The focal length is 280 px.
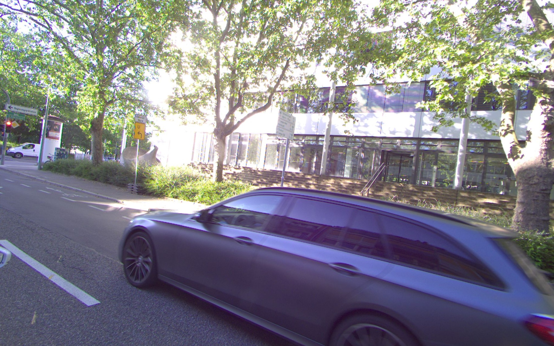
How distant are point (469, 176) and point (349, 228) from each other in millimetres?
53223

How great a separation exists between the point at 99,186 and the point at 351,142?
1684 cm

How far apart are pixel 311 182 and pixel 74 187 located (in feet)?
40.2

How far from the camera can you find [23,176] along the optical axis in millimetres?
15919

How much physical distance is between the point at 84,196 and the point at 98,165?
666 cm

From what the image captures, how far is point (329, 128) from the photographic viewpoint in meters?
18.4

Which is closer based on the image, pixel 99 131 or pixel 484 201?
pixel 484 201

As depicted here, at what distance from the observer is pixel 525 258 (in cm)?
190

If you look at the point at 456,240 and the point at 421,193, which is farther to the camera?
the point at 421,193

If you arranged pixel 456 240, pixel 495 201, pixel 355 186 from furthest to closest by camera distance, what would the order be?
pixel 355 186 → pixel 495 201 → pixel 456 240

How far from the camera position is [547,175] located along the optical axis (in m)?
6.52

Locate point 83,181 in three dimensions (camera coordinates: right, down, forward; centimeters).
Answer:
(-1101, 3, 1613)

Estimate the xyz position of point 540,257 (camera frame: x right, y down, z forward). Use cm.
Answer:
(174, 49, 188)

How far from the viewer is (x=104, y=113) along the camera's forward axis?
17.2 meters

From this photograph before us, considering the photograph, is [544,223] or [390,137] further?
[390,137]

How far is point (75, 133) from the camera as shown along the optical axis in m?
43.9

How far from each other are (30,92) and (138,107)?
116ft

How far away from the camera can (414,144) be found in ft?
71.1

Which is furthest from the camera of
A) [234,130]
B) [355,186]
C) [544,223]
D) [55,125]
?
[55,125]

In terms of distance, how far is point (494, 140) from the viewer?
675 inches

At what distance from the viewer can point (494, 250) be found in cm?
193

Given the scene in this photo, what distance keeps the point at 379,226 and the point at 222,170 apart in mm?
10101

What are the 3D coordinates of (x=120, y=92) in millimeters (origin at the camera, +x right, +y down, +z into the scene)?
(-11386, -6104, 20530)
